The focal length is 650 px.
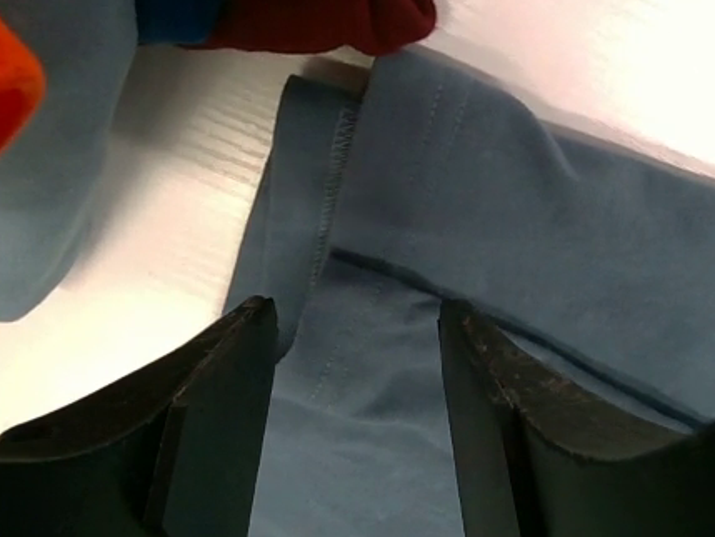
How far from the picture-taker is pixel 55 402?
234mm

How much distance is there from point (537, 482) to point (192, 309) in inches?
6.20

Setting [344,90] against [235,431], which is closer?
[235,431]

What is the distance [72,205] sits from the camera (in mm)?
157

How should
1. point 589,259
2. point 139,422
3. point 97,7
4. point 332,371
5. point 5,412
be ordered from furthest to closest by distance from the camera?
1. point 5,412
2. point 332,371
3. point 589,259
4. point 97,7
5. point 139,422

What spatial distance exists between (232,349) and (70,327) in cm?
12.6

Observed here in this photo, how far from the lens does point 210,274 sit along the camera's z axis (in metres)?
0.196

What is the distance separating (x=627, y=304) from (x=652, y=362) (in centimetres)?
2.0

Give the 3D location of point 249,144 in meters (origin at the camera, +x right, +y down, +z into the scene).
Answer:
(-0.029, -0.033, 0.175)

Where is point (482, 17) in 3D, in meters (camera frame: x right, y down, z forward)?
(0.029, -0.058, 0.148)

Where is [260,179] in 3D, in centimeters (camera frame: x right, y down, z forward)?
(-2.6, -2.5, 17.9)

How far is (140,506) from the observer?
7.4 cm

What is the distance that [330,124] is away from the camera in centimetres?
16.1

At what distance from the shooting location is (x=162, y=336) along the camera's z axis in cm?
21.1

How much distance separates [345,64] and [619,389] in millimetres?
118

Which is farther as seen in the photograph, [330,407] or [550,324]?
[330,407]

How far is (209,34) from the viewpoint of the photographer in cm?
13.4

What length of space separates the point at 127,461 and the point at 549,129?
124mm

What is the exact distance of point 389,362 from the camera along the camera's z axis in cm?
19.5

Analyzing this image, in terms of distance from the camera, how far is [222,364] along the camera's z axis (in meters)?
0.107

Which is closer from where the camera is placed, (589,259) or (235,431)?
(235,431)

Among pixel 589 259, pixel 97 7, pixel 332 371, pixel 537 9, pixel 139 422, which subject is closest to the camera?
pixel 139 422

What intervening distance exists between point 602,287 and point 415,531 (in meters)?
0.108
